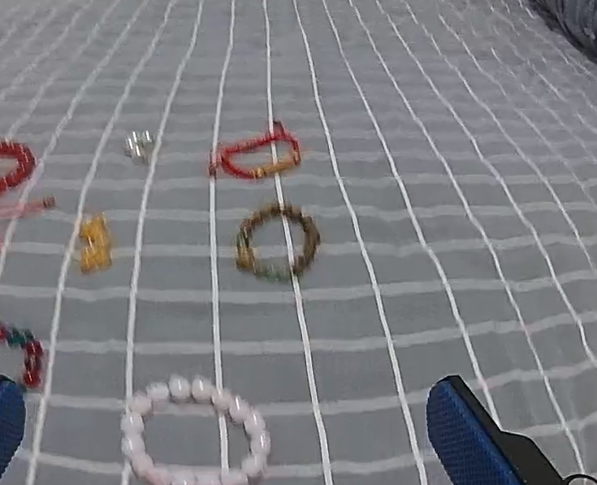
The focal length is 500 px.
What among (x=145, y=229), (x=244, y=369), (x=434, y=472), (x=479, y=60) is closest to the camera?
(x=434, y=472)

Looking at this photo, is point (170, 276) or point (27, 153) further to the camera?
point (27, 153)

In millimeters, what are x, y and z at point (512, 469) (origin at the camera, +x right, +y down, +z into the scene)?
(40, 40, 78)

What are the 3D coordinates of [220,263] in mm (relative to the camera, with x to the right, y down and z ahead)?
(-49, 13, 313)

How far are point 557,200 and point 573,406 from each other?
20.6 cm

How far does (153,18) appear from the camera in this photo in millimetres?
666

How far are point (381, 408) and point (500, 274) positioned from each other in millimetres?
140

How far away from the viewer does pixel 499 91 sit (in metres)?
0.57

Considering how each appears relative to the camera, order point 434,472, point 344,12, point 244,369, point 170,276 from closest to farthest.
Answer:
point 434,472 → point 244,369 → point 170,276 → point 344,12

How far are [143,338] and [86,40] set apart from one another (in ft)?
1.66

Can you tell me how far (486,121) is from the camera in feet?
1.64

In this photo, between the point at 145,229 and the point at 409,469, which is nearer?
the point at 409,469

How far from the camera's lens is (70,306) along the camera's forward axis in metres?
0.28

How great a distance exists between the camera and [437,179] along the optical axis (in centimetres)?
40.4

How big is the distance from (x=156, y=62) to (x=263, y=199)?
29.0cm

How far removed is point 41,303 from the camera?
278mm

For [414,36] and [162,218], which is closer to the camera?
[162,218]

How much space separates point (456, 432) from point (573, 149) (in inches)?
19.06

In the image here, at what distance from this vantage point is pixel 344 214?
358mm

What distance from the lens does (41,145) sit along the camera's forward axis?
398 mm

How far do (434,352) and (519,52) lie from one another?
0.61m

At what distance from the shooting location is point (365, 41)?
0.65 metres

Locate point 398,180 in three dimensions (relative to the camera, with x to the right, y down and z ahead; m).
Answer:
(0.081, -0.049, 0.397)
